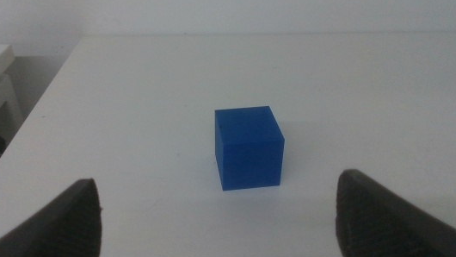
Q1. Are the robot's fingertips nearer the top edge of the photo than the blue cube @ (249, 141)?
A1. No.

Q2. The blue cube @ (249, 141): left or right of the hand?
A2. Right.

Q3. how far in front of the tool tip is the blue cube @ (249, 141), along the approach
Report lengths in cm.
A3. 18 cm.

